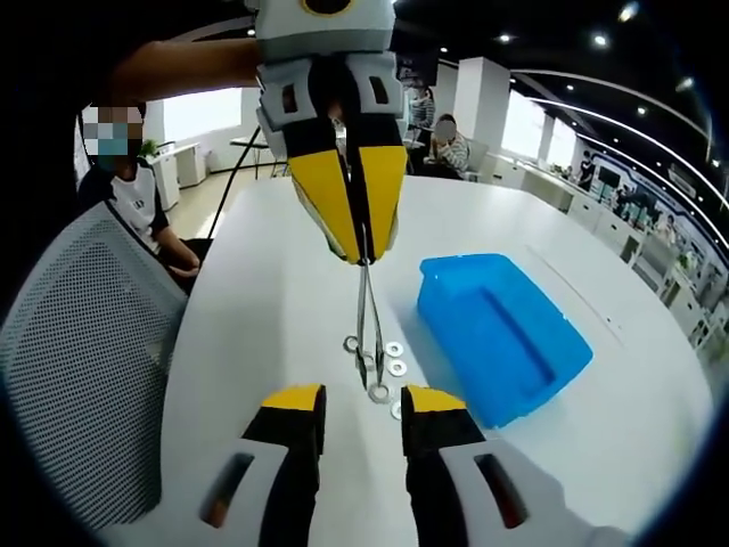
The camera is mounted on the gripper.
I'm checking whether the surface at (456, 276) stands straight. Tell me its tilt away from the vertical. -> Approx. 7°
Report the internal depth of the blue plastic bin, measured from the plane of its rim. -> Approx. 2 in
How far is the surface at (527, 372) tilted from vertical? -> Approx. 89°
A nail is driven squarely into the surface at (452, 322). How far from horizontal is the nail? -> Approx. 2°
